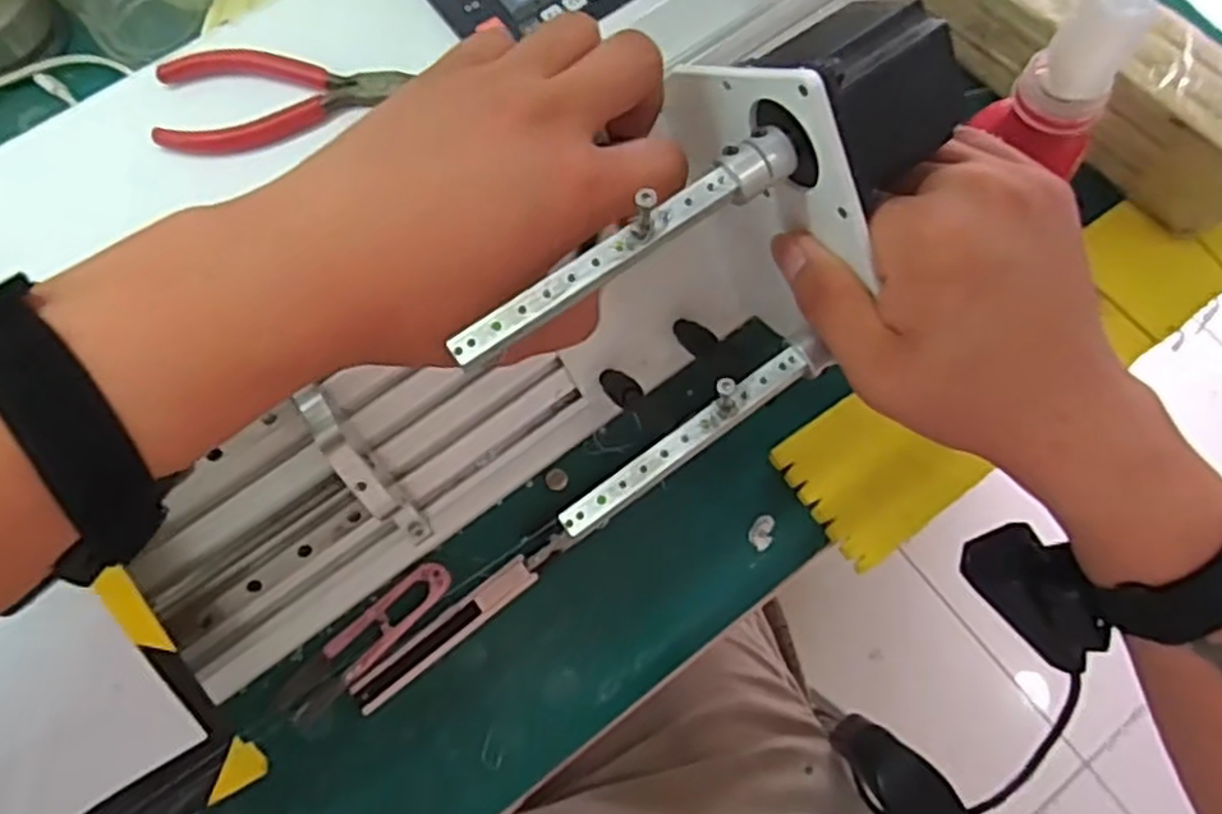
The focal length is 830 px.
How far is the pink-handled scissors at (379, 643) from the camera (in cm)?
41.0
